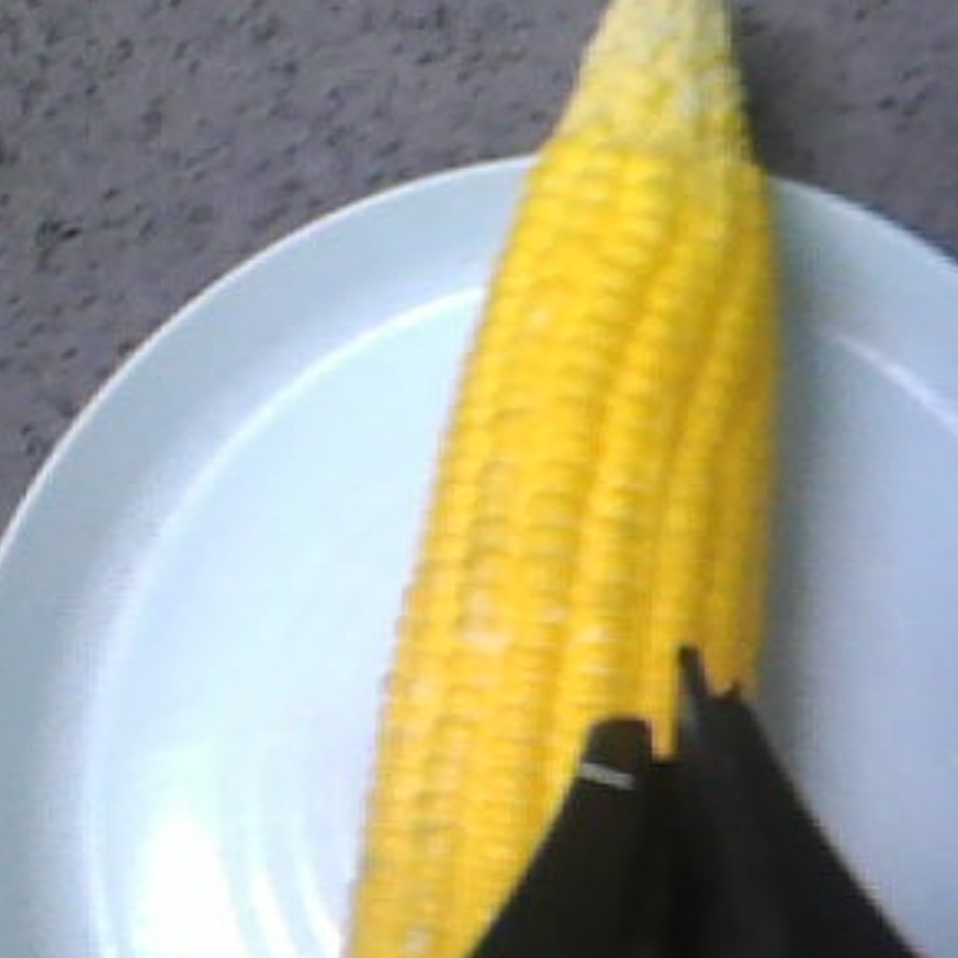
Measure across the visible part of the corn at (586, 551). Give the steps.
Actual size ~ 4.6 cm
Opposite edges: (429, 513), (762, 594)
Size in pixels = sqrt((762 - 429)**2 + (594 - 513)**2) = 343 px
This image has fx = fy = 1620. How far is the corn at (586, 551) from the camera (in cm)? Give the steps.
Depth = focal length * actual size / size in pixels = 1620 * 4.6 / 343 = 21.7 cm
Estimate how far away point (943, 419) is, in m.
0.244
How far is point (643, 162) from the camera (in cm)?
22.1
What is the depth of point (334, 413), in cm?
26.5
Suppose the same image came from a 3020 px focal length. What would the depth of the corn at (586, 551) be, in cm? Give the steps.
Depth = focal length * actual size / size in pixels = 3020 * 4.6 / 343 = 40.5 cm
